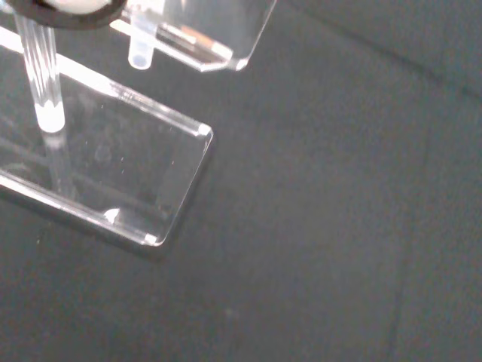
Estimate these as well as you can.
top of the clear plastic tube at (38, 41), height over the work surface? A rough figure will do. 10 cm
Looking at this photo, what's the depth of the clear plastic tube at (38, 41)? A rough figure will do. 23 cm
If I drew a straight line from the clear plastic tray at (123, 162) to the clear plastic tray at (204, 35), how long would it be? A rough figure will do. 19 cm
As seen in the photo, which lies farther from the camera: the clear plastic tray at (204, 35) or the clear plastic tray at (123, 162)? The clear plastic tray at (123, 162)
